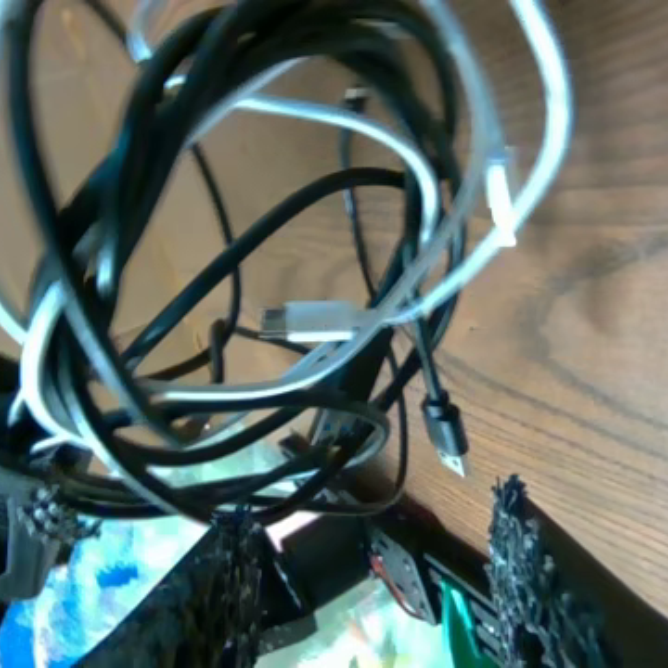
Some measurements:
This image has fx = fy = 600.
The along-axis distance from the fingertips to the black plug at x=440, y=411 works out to 0.094 m.
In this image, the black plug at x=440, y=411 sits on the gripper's right.
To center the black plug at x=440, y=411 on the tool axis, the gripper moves 0.028 m right and 0.033 m down.
